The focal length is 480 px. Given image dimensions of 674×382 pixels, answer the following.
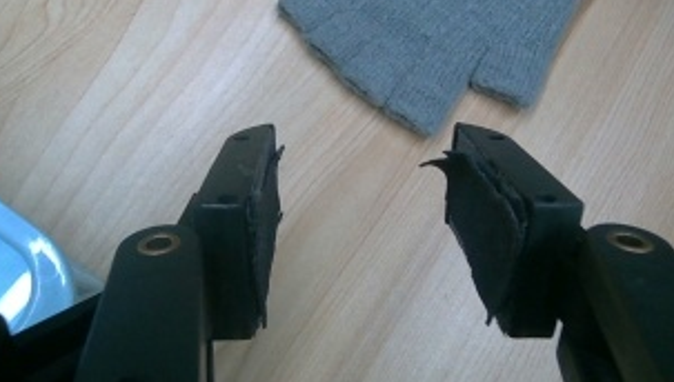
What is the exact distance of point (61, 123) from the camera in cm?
19.2

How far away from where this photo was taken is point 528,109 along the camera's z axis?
0.22 m

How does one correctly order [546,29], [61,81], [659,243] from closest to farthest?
[659,243]
[61,81]
[546,29]

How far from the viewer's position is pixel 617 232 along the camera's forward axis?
0.08 metres

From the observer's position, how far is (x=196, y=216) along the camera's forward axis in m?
0.08

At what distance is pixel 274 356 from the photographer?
176mm

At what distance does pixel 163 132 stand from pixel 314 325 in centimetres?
9.8

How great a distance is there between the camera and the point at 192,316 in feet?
0.20

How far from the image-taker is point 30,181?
0.603ft

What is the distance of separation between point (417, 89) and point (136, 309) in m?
0.17

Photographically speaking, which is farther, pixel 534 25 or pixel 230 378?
pixel 534 25

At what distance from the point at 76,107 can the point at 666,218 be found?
25.3 centimetres

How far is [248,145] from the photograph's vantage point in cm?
10.0

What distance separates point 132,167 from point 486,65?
161mm

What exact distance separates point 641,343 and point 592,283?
0.01m

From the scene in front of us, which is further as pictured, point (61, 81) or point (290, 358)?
point (61, 81)

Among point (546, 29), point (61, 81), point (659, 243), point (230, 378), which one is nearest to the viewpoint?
point (659, 243)

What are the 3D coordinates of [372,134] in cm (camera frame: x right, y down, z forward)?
(1.5, -2.4, 20.5)

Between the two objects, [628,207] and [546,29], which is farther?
[546,29]

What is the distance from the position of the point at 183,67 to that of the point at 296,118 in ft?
0.18

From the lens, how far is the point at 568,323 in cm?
8.0

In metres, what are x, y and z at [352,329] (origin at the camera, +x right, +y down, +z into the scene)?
(0.006, 0.051, 0.181)

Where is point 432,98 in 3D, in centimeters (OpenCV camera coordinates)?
(4.2, -4.1, 21.2)
